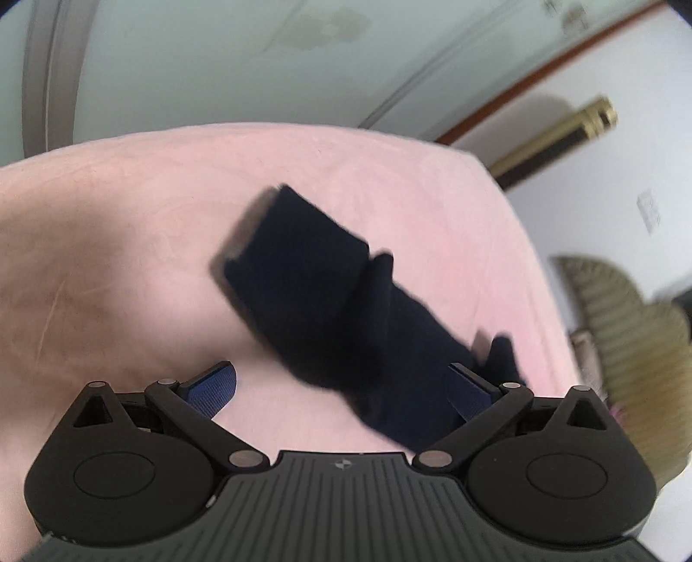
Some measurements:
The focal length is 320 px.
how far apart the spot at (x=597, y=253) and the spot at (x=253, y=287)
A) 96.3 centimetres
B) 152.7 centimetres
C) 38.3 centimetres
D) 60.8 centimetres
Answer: B)
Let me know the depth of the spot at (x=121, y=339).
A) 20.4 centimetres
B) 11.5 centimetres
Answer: B)
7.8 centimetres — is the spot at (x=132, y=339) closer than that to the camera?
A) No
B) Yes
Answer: A)
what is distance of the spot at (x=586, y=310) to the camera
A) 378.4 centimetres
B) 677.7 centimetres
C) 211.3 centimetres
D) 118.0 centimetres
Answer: D)
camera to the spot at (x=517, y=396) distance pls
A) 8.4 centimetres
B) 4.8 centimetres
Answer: A)
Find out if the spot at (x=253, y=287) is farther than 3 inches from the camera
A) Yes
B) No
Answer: A)
